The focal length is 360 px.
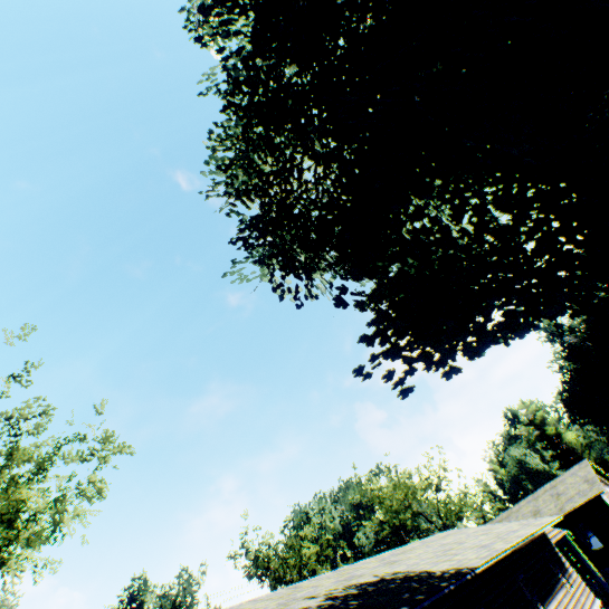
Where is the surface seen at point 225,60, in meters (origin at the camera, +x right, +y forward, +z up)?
(-2.60, 11.50, 8.04)

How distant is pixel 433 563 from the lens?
1284 centimetres

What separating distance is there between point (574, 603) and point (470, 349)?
1726 cm

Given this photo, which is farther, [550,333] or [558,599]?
[550,333]

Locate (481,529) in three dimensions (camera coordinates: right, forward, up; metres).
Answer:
(10.22, 21.17, -12.91)

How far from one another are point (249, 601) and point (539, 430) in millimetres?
86735

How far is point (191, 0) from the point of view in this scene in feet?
46.2

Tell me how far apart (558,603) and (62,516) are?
22.2 meters

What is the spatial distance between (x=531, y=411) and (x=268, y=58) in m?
91.2

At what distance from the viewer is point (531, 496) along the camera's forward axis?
32.0 m

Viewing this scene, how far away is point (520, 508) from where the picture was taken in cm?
3152

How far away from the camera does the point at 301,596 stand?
11.4 meters

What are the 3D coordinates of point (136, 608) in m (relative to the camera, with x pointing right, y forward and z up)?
(-32.84, 71.09, -59.24)

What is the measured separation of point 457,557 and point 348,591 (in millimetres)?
4963

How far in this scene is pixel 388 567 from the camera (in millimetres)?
13880

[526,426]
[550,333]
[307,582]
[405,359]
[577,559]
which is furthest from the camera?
[526,426]

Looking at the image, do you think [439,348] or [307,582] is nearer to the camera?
[439,348]

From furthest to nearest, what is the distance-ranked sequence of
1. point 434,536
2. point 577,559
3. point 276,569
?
point 276,569 > point 577,559 > point 434,536

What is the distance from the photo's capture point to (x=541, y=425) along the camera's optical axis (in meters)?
77.9

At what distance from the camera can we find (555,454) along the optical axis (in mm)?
75066

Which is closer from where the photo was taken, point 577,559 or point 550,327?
point 577,559

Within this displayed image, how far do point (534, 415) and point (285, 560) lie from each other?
203ft

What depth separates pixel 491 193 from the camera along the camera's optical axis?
13.3 meters
